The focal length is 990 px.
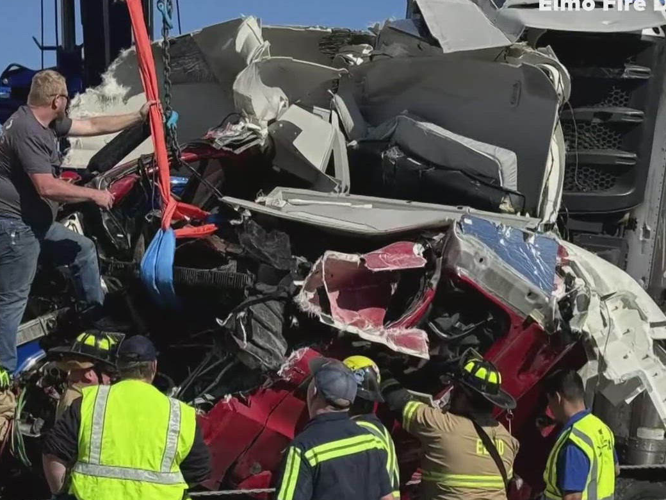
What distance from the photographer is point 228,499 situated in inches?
191

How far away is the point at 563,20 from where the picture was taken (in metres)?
6.26

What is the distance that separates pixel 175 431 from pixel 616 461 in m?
2.21

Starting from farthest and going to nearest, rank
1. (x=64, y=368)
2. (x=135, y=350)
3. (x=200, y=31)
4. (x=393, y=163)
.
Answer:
1. (x=200, y=31)
2. (x=393, y=163)
3. (x=64, y=368)
4. (x=135, y=350)

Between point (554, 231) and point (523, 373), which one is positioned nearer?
point (523, 373)

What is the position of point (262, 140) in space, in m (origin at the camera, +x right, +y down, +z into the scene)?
(-0.40, -0.63, 5.66)

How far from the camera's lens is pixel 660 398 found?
213 inches

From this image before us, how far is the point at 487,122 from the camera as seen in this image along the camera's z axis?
6.05m

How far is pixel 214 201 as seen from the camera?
5.44 m

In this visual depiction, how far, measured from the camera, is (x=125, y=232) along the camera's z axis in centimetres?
530

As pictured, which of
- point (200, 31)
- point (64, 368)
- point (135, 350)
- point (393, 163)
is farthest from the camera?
point (200, 31)

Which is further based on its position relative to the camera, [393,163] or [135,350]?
[393,163]

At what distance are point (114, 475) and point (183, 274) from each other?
138 cm

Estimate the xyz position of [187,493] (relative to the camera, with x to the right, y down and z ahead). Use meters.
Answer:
(-0.63, 1.06, 4.24)

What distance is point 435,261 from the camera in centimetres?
486

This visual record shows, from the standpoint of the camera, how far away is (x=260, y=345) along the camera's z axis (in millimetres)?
4603

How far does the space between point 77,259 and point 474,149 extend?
234 cm

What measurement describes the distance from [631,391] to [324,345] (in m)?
1.79

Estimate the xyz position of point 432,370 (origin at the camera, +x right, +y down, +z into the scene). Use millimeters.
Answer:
(498, 602, 4950)

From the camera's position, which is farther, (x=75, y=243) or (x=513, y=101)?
(x=513, y=101)

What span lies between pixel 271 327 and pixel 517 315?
1.20m

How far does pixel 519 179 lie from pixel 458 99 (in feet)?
2.02

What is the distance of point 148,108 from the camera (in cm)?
507
